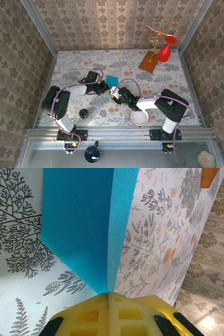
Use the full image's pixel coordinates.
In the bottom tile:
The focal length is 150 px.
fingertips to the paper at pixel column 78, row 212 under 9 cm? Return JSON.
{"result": true}

